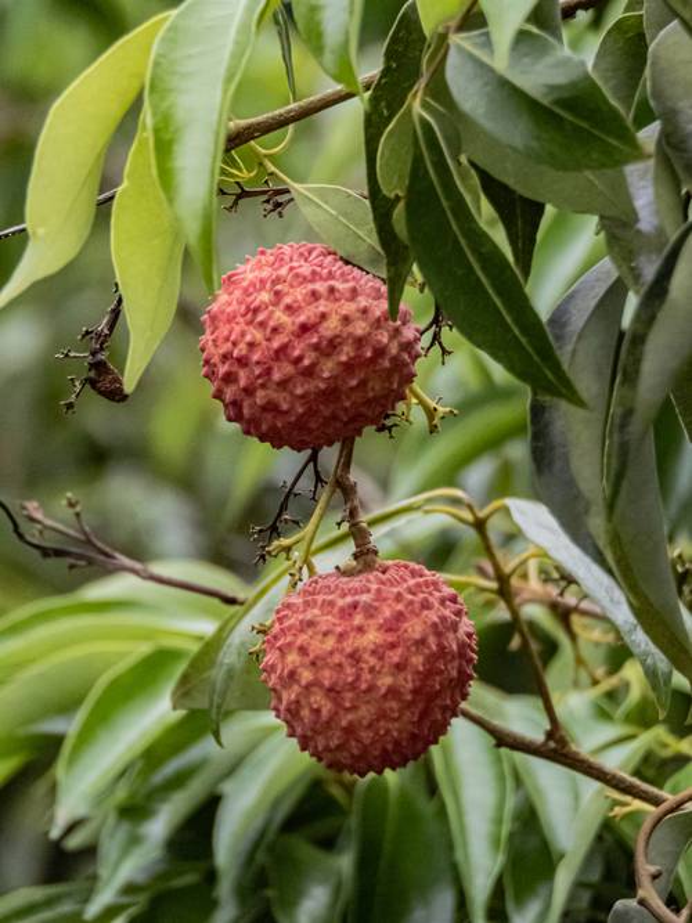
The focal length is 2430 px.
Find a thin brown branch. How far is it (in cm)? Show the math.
Location: (568, 759)
Edge pixels: (460, 711), (665, 800)
Size in pixels = √((665 - 460)² + (800 - 711)²) = 223 px
True size ≈ 4.0 cm
Distance = focal length × true size / size in pixels = 2430 × 4.0 / 223 = 43.6 cm
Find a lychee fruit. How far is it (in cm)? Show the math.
Location: (305, 346)
Edge pixels: (208, 310), (404, 388)
Size in pixels = √((404 - 208)² + (388 - 310)²) = 211 px
True size ≈ 3.3 cm
Distance = focal length × true size / size in pixels = 2430 × 3.3 / 211 = 38.0 cm
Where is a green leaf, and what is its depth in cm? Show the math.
Location: (474, 264)
Edge pixels: (415, 112), (545, 392)
Size in pixels = √((545 - 415)² + (392 - 112)²) = 309 px
True size ≈ 4.4 cm
Distance = focal length × true size / size in pixels = 2430 × 4.4 / 309 = 34.6 cm
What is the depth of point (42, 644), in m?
0.56
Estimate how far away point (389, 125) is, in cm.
36.1
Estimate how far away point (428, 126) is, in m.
0.35
